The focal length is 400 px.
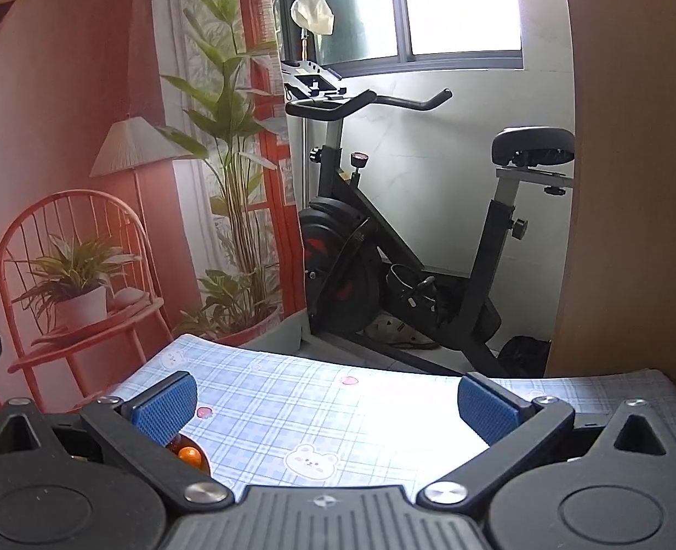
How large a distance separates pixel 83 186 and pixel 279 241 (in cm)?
62.0

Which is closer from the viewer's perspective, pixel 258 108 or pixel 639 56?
pixel 639 56

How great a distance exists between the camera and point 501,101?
1.105 meters

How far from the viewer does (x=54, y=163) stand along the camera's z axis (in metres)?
0.745

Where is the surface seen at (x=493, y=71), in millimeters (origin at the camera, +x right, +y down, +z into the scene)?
(479, -615, 1082)

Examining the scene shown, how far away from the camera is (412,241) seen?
1.506m

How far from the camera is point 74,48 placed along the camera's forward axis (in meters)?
0.706

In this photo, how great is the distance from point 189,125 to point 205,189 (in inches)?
7.06

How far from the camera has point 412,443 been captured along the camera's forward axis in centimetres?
45.5

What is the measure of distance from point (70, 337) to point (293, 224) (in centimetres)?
74.4

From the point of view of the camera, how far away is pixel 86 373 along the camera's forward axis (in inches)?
34.77

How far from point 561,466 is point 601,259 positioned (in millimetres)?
603

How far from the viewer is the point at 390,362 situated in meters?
1.392

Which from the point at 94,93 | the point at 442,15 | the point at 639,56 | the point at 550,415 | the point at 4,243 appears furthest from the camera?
the point at 442,15

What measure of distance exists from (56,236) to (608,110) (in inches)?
43.17

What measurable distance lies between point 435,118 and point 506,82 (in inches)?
11.27

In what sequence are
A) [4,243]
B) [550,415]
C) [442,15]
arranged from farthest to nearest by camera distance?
[442,15], [4,243], [550,415]

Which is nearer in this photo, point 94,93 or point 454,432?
point 454,432

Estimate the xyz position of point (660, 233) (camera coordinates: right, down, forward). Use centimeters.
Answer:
(47.0, -5.8, 46.0)

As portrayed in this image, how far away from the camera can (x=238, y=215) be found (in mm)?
1140

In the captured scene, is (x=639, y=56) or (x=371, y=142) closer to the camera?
(x=639, y=56)

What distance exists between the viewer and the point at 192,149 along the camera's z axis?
0.999m

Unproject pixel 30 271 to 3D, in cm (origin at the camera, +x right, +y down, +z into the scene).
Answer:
(-70.1, -0.5, 75.1)
